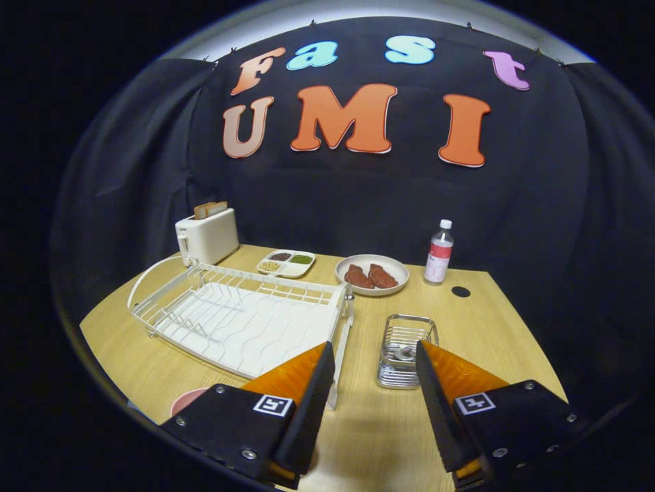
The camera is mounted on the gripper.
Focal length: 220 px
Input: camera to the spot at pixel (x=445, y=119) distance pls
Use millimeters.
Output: 507 millimeters
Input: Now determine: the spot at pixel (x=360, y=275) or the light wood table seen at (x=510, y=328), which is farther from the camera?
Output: the spot at pixel (x=360, y=275)
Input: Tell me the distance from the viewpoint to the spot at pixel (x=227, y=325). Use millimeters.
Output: 370 millimeters
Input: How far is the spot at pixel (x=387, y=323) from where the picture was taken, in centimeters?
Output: 28.1 centimeters
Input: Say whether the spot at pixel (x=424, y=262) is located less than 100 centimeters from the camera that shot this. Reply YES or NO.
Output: YES
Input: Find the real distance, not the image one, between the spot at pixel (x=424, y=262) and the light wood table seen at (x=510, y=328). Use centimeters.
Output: 40.2 centimeters
